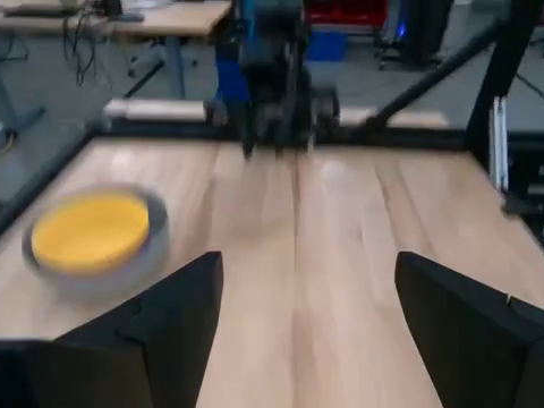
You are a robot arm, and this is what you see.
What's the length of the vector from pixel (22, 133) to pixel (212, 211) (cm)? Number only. 274.0
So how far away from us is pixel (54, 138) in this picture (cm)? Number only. 258.2
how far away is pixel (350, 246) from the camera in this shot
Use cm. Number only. 49.3
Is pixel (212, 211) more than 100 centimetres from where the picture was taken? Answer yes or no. no
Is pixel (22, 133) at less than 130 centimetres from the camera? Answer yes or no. no
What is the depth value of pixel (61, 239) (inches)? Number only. 15.9
